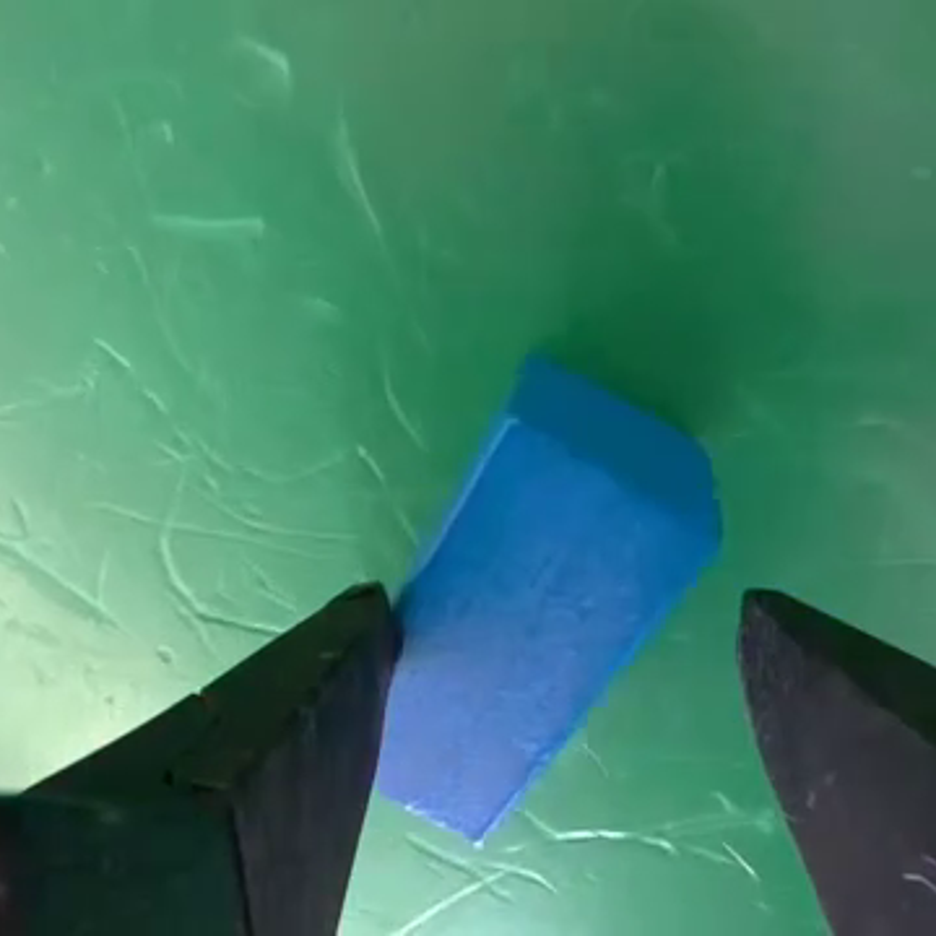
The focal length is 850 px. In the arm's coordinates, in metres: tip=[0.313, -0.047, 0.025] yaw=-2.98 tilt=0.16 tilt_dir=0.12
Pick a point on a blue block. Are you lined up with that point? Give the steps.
Blue block: pixel (547, 586)
Spot straight below the gripper: (568, 621)
Offset right in the image ≈ -0.002 m
Offset up in the image ≈ 0.010 m
Image right, in the arm's axes = (cos(yaw), sin(yaw)) = (cos(-2.98), sin(-2.98)) = (-0.987, -0.161)
Image up, in the arm's axes = (-sin(yaw), cos(yaw)) = (0.161, -0.987)
Move = offset right × image right + offset up × image up = -0.002 × (-0.987, -0.161) + 0.010 × (0.161, -0.987) = (0.004, -0.010) m
New position = tip + move = (0.313, -0.047) + (0.004, -0.010) = (0.317, -0.057) m
Length of the move = √(0.004² + (-0.010)²) = 0.011 m
Lined up (within 0.02 m)? 0.011 < 0.02, so yes
